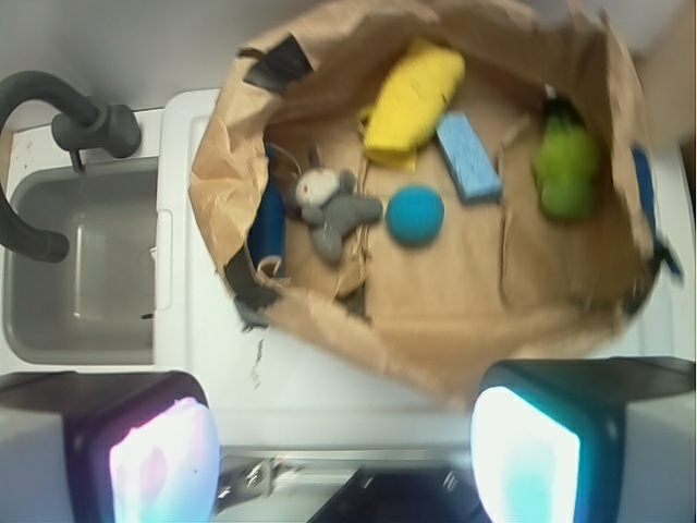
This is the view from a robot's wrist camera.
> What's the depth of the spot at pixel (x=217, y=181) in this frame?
Its depth is about 7.7 inches.
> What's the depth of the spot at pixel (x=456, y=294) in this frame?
Its depth is about 10.7 inches.
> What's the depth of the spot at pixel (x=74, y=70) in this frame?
Its depth is about 11.0 inches.
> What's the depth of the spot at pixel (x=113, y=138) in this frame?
Its depth is about 12.0 inches.
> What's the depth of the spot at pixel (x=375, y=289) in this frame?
Its depth is about 10.8 inches.
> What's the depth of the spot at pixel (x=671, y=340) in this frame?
Its depth is about 10.2 inches.
